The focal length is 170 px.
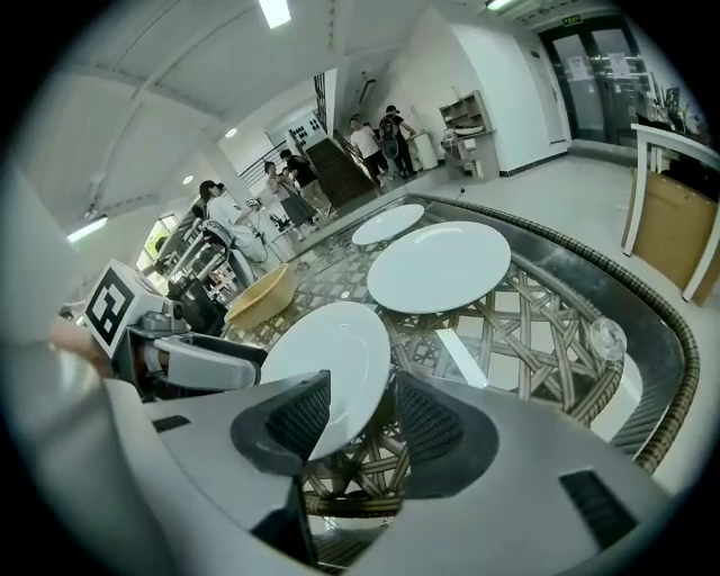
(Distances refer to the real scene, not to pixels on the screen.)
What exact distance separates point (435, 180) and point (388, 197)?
3.064 ft

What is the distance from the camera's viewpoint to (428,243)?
0.701 ft

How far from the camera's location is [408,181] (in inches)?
106.29

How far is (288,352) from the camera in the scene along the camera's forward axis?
18.5 centimetres

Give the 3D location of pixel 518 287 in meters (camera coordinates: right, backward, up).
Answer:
(0.135, -0.119, 0.002)

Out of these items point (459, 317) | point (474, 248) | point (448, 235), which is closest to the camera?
point (459, 317)

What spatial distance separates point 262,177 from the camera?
5.781 meters

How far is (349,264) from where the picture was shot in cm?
31.8

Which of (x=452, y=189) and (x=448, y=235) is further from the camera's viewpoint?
(x=452, y=189)

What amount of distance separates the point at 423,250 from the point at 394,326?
11.0 cm

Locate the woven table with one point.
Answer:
(663, 339)

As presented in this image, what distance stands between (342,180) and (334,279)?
558.2 cm

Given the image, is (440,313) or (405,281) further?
(405,281)

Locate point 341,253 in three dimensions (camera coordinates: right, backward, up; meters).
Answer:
(-0.050, -0.377, 0.082)

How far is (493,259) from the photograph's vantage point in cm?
13.6

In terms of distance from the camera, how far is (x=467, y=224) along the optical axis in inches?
7.39

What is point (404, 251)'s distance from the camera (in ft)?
0.731

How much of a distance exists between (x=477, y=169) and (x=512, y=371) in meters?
3.008
